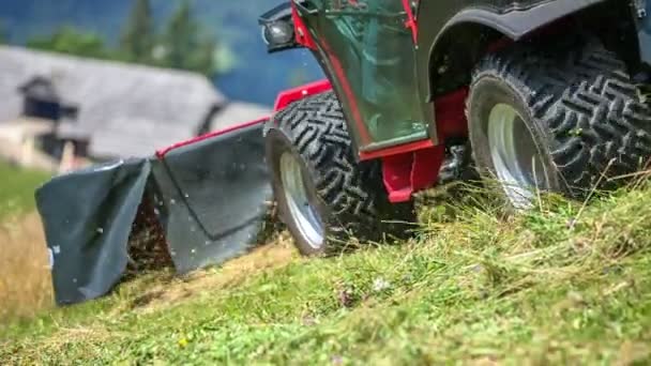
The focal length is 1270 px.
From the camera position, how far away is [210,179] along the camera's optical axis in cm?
953

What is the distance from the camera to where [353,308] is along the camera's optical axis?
17.3ft

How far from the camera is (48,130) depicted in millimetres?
72688

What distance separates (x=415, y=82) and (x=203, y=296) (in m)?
1.99

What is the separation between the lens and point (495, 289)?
467 centimetres

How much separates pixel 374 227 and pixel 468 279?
2788 millimetres

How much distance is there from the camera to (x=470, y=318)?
4453 mm

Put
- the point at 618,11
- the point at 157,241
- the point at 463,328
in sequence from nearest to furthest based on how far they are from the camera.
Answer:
the point at 463,328 → the point at 618,11 → the point at 157,241

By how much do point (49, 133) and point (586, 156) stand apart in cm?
6933

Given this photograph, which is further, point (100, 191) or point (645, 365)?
point (100, 191)

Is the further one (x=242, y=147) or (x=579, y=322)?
(x=242, y=147)

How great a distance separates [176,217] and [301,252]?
1.36 meters

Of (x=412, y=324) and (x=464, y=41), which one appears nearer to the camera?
(x=412, y=324)

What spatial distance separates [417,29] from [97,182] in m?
3.93

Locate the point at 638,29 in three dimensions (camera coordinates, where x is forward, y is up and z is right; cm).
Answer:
(508, 62, 126)

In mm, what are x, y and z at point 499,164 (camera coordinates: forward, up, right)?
(6086, 90, 837)

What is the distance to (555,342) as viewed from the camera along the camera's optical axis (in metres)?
3.89

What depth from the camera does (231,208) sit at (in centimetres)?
950

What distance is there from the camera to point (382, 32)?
22.2ft

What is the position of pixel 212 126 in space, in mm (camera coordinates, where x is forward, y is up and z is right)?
(67000, 2975, -5979)

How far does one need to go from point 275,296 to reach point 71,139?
6693 centimetres

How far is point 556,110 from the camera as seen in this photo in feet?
17.4

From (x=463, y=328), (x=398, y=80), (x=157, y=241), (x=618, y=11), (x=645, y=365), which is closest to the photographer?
(x=645, y=365)
